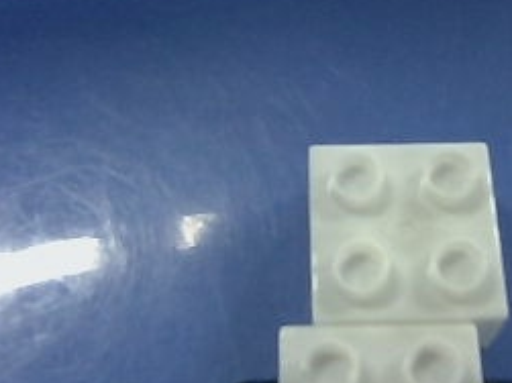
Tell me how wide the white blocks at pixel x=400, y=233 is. Roughly 1.2 in.
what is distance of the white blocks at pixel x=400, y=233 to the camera Somewhere near 6.3 in.
